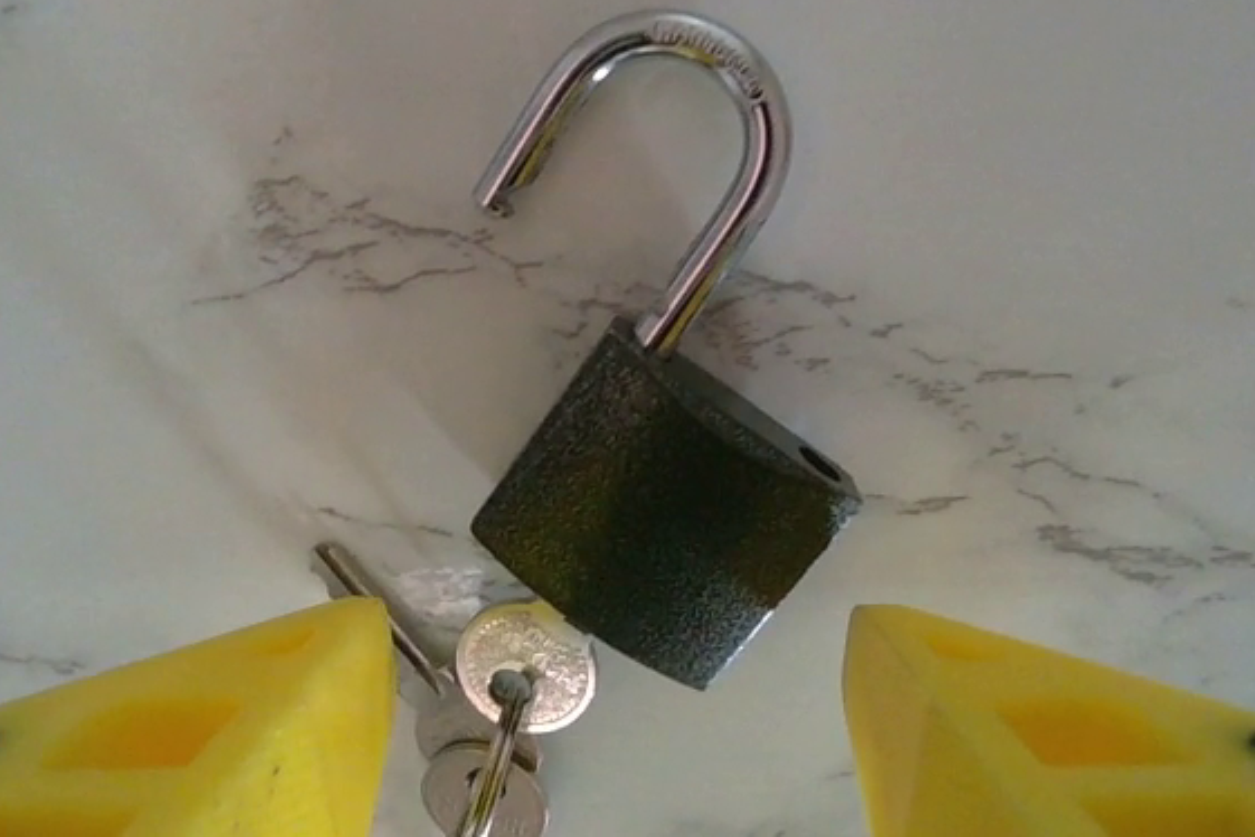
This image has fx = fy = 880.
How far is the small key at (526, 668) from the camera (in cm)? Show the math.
True size ≈ 1.7 cm
Edges: (455, 668), (596, 668)
Apparent size = 596 - 455 = 141 px
Distance = focal length · true size / apparent size = 880 · 1.7 / 141 = 10.6 cm
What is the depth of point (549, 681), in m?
0.107
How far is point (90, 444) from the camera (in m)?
0.105
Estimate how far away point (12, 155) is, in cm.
9.7
